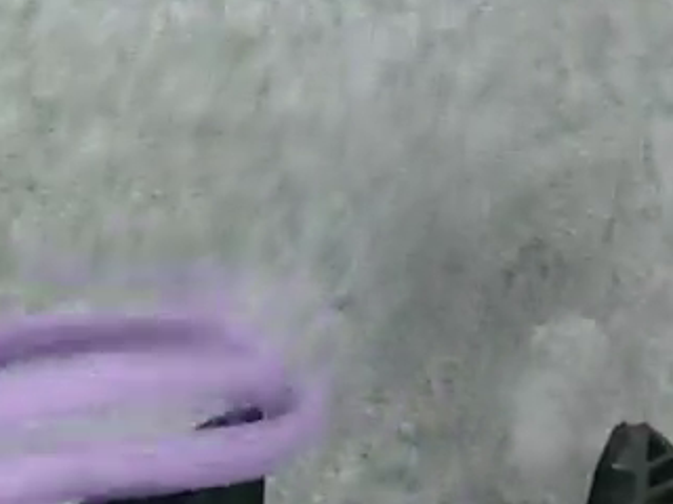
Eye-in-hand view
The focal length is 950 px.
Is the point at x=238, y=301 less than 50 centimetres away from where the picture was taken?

yes

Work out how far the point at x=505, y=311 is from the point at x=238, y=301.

~7.0 centimetres

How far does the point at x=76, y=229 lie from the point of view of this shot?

~24.9 centimetres

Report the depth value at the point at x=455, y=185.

~26.0 centimetres

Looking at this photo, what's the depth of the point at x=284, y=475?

~23.4 centimetres

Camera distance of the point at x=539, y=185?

~26.2 centimetres

